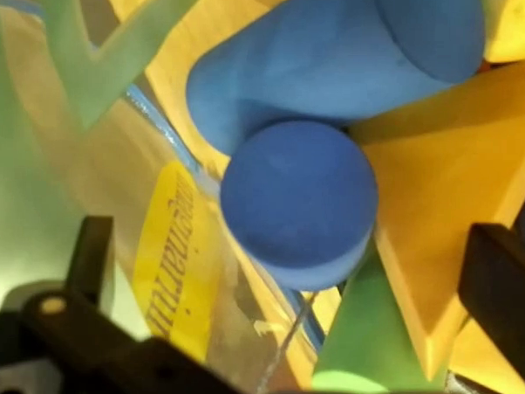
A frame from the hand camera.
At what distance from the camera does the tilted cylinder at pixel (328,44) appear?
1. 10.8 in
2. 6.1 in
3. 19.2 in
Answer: 2
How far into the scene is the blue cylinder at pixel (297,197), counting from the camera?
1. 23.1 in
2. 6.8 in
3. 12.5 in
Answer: 2
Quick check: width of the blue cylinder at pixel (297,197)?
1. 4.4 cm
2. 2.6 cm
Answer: 1
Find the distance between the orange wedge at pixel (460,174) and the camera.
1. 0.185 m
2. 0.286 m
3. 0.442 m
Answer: 1
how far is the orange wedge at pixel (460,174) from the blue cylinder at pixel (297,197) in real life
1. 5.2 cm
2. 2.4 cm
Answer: 1
